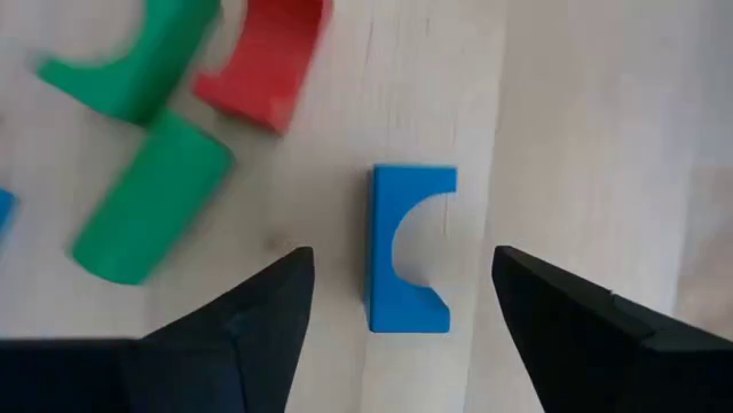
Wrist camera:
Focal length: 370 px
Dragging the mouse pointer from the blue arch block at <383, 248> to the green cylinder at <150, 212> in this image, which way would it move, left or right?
Left.
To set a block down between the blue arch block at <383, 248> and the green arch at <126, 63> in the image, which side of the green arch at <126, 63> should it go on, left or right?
Right.
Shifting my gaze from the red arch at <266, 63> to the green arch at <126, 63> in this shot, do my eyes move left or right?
Left.
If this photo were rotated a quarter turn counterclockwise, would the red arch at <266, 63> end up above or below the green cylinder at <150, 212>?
Above.
